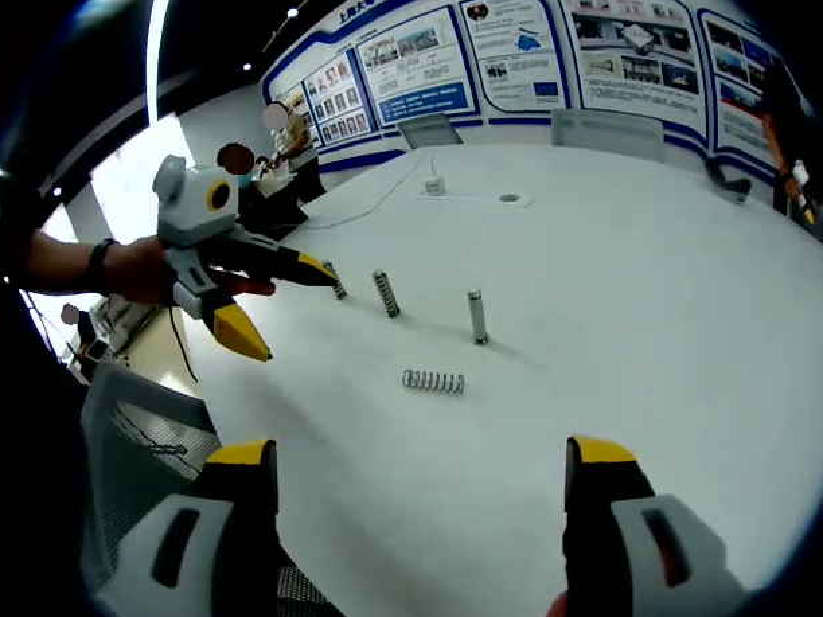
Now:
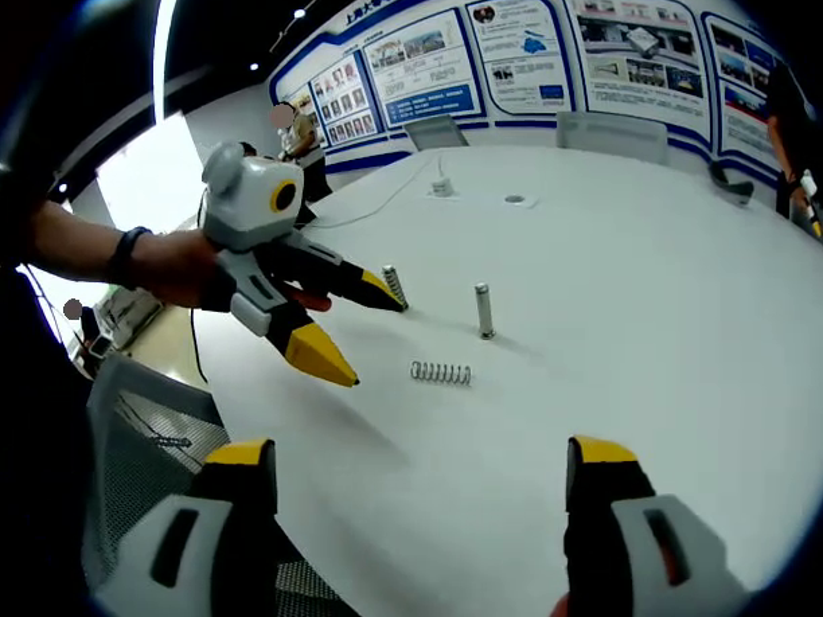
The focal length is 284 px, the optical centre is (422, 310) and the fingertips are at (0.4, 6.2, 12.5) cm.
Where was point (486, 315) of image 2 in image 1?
[479, 321]
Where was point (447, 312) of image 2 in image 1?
[439, 316]
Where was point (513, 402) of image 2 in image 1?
[507, 410]
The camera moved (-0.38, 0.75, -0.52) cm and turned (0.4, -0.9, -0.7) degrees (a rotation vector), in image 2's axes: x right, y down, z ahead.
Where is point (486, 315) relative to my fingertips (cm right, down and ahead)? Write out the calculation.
Same point in image 1: (479, 321)
Lens distortion: small
With the camera's turn undone = (479, 321) rotated by (-0.4, 0.9, 0.7) degrees = (484, 324)
Disparity in y = 324 − 315 = 9 px, too small to triangulate
Depth by eye ≈ 25.2 cm
Right of the camera = (x − centre x) × depth / focal length = (486 − 422) × 25.2 / 284 = 5.7 cm
Down from the camera = (y − centre y) × depth / focal length = (315 − 310) × 25.2 / 284 = 0.4 cm
Offset = (right, down, depth) − fingertips = (5.7, 0.4, 25.2) − (0.4, 6.2, 12.5) = (5.3, -5.8, 12.7) cm
Is that point where the fingertips would close? no
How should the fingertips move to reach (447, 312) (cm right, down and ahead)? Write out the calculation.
Same point in image 1: (439, 316)
Lens distortion: small
With the camera's turn undone = (439, 316) rotated by (-0.4, 0.9, 0.7) degrees = (443, 318)
Disparity in y = 318 − 312 = 6 px, too small to triangulate
Depth by eye ≈ 31.1 cm
Right of the camera = (x − centre x) × depth / focal length = (447 − 422) × 31.1 / 284 = 2.7 cm
Down from the camera = (y − centre y) × depth / focal length = (312 − 310) × 31.1 / 284 = 0.2 cm
Offset = (right, down, depth) − fingertips = (2.7, 0.2, 31.1) − (0.4, 6.2, 12.5) = (2.3, -6.0, 18.6) cm
Is that point where the fingertips would close? no
